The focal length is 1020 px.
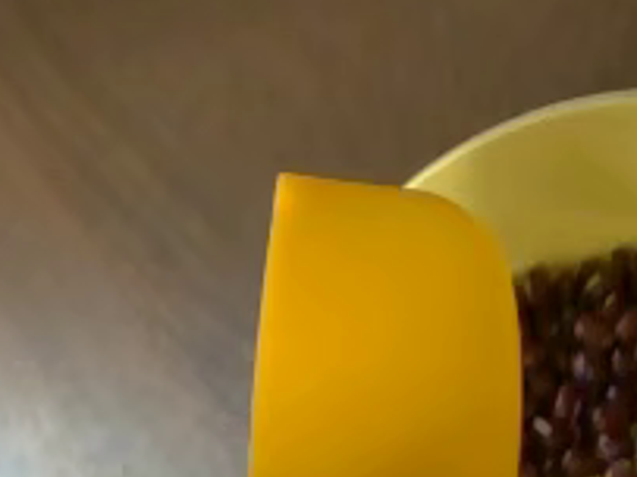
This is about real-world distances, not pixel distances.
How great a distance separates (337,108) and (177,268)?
0.078 m

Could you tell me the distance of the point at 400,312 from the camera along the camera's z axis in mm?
115

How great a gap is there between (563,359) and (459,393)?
0.103 m

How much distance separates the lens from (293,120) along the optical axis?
14.08 inches

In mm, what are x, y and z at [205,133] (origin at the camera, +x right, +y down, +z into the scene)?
(-42, -38, 380)

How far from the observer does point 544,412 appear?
0.676 ft

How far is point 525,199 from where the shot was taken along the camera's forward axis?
0.207m

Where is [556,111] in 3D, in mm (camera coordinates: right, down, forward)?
(43, -23, 191)

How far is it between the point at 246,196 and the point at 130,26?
124 mm

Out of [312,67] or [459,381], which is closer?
[459,381]

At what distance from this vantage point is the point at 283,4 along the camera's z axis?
15.21 inches

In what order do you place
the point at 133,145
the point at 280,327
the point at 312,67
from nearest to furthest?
the point at 280,327, the point at 312,67, the point at 133,145

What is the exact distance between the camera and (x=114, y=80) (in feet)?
1.399

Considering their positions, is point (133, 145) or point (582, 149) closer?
point (582, 149)

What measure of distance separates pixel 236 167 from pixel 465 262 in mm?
246

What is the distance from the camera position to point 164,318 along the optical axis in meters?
0.350

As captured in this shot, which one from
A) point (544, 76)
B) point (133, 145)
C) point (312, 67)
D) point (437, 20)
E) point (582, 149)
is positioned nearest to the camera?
point (582, 149)

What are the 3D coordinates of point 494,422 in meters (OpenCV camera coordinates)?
(0.019, 0.020, 0.113)

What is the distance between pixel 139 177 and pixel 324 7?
3.67 inches

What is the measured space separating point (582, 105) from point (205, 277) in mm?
185

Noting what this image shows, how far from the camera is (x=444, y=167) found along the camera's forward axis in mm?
201

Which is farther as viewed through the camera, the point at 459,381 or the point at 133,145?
the point at 133,145

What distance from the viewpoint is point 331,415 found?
107 mm
